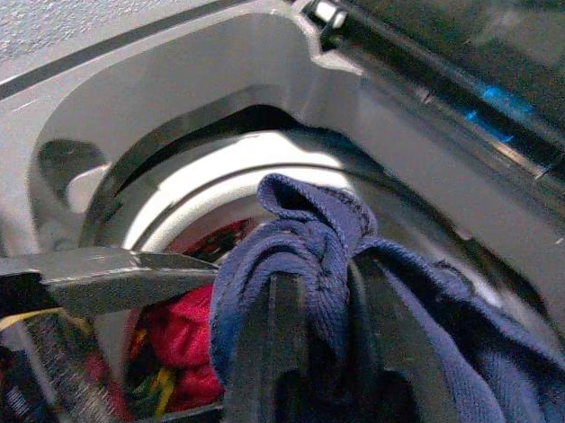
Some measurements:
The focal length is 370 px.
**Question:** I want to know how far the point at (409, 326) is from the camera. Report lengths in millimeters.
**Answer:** 74 mm, roughly.

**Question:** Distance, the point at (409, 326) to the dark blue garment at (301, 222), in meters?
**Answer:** I get 0.040 m.

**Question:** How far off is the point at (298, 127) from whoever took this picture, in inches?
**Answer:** 15.2 in, roughly.

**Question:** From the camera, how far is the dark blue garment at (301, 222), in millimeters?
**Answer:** It's about 101 mm away.

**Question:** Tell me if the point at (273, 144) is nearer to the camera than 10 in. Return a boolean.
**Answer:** false

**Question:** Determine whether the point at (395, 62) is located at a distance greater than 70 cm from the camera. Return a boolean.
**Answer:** false

